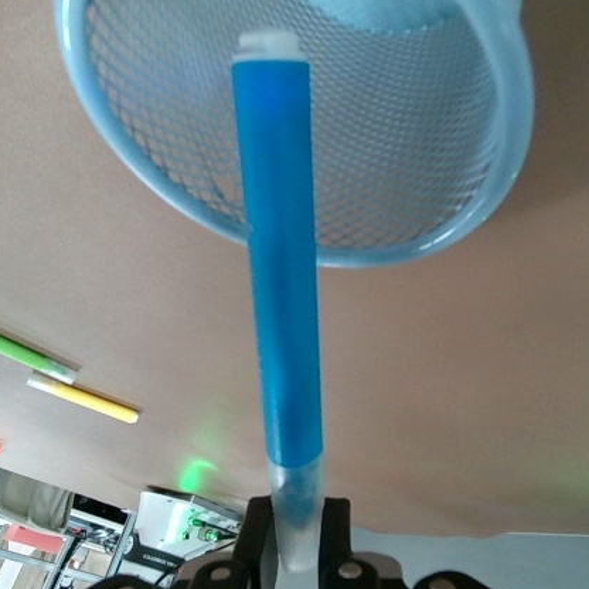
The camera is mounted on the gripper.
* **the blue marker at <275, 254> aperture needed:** 14 millimeters.
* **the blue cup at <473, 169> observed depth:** 123 millimeters.
